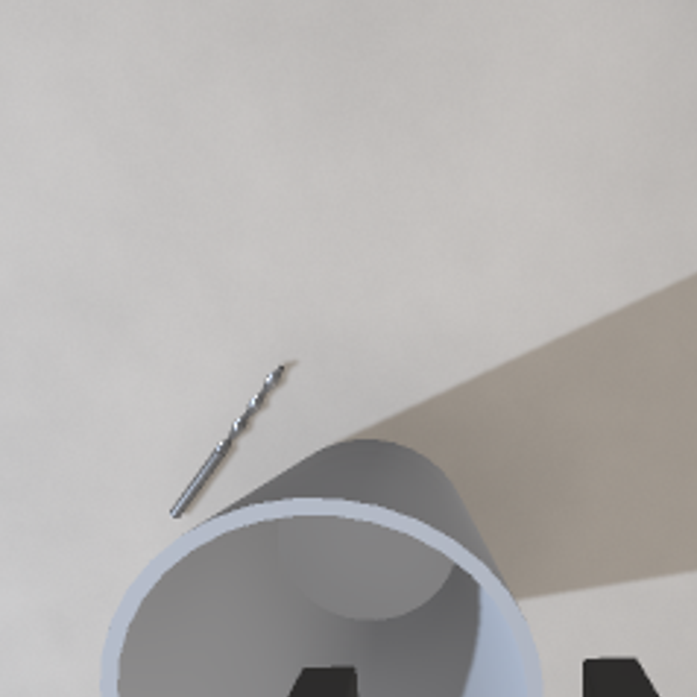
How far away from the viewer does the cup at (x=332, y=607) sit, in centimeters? That's 21.0cm.
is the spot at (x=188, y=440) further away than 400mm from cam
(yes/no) no
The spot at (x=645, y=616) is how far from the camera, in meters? Around 0.203m.
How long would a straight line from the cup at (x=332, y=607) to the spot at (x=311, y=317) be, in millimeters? Around 80mm.
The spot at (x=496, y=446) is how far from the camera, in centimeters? It's about 20.2cm away.
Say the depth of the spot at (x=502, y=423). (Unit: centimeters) The depth is 20.1cm.
